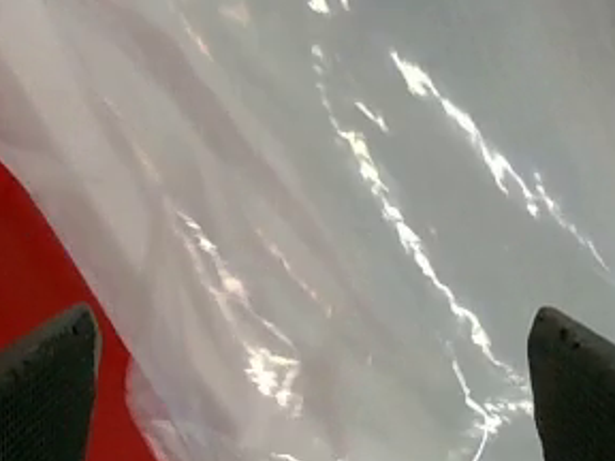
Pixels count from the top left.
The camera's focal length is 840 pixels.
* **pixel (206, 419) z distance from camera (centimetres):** 32.5
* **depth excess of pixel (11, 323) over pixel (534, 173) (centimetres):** 5.1
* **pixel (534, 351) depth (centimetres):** 14.5
